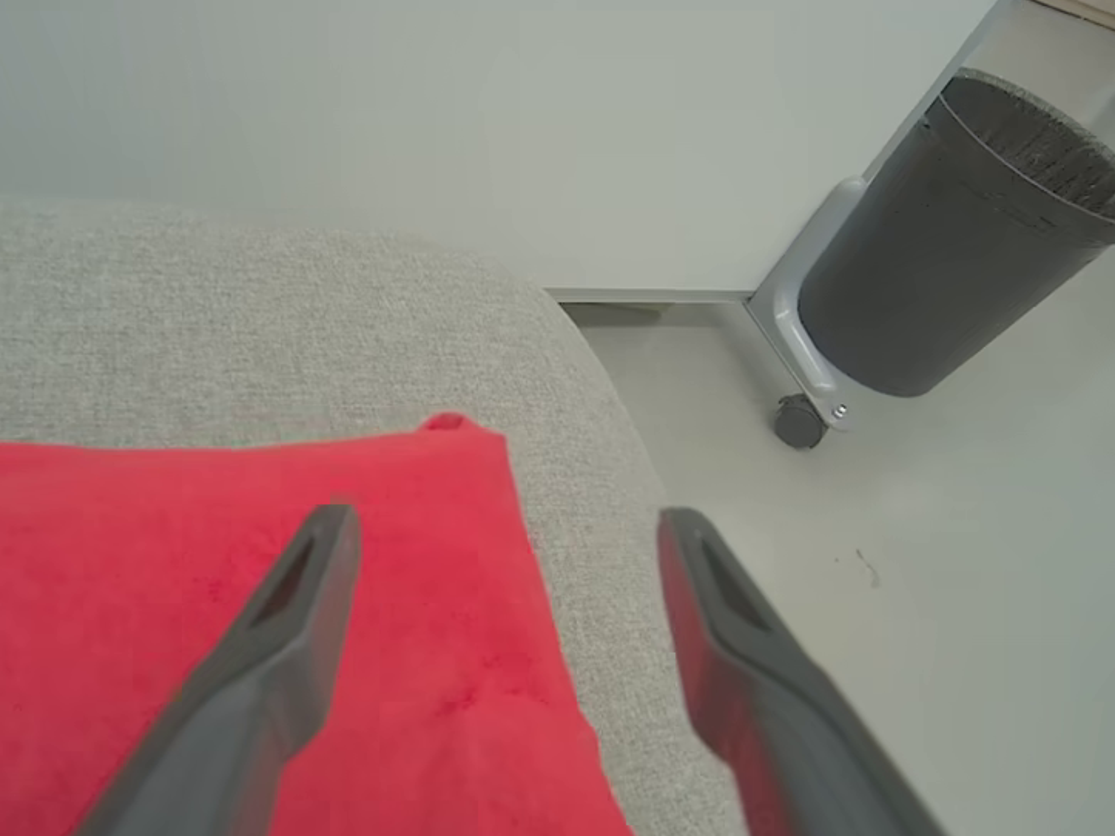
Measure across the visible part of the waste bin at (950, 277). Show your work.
Actual size: about 38.8 cm
Endpoints: (865, 384), (1075, 122)
Size in pixels = sqrt((1075 - 865)^2 + (384 - 122)^2) = 336 px
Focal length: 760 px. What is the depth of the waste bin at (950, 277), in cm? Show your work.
Distance from the camera = focal length * actual size / size in pixels = 760 * 38.8 / 336 = 87.8 cm
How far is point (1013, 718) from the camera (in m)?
0.750
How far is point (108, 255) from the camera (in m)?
0.261
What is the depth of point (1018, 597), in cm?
85.3
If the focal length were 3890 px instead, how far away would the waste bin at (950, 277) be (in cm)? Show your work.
Distance from the camera = focal length * actual size / size in pixels = 3890 * 38.8 / 336 = 449.2 cm
